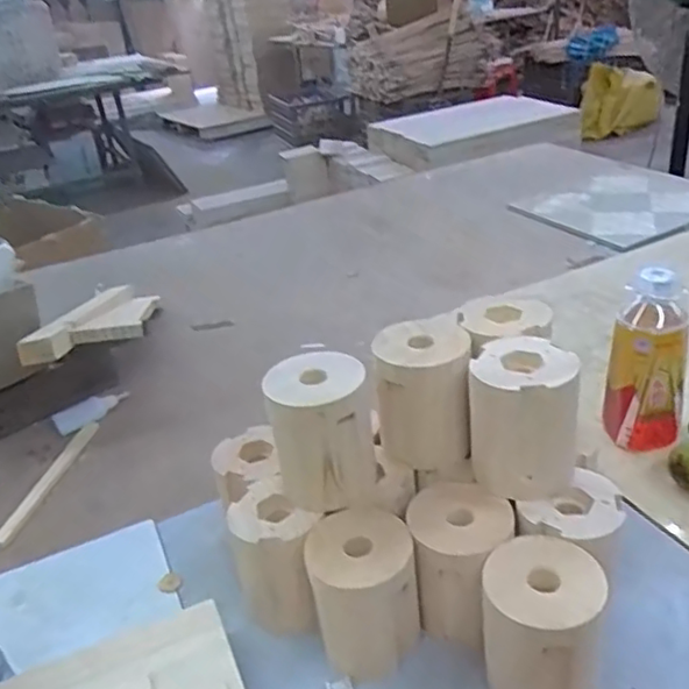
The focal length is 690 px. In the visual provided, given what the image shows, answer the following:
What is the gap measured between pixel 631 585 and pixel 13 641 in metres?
0.51

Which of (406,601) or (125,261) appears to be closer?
(406,601)

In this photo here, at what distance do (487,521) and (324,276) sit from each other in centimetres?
67.9

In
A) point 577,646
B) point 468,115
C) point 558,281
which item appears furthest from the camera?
point 468,115

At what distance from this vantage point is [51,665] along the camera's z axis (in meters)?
0.51

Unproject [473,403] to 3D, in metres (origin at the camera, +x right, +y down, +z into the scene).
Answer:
(0.096, 0.044, 0.516)

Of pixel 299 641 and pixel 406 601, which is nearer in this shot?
pixel 406 601

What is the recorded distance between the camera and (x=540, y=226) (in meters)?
1.19

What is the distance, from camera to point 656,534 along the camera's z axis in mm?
593

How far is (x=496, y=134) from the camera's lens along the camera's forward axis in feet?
6.12

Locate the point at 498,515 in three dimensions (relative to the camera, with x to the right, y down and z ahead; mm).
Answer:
(114, 126, 508)

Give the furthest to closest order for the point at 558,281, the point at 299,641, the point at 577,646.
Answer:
the point at 558,281 > the point at 299,641 > the point at 577,646

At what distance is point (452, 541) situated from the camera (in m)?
0.49

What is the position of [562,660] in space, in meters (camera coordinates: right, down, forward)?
(0.137, 0.198, 0.432)

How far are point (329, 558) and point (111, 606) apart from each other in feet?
0.71

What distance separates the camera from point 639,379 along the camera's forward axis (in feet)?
2.13

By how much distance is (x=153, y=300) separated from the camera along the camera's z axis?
1029 millimetres

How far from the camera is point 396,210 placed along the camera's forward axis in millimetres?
1324

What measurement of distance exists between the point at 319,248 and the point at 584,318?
478 millimetres

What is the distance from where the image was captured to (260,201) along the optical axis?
2144 mm

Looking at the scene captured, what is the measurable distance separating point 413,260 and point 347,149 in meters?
1.01

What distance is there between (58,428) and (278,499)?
15.74 inches

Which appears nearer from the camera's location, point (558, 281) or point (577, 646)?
point (577, 646)
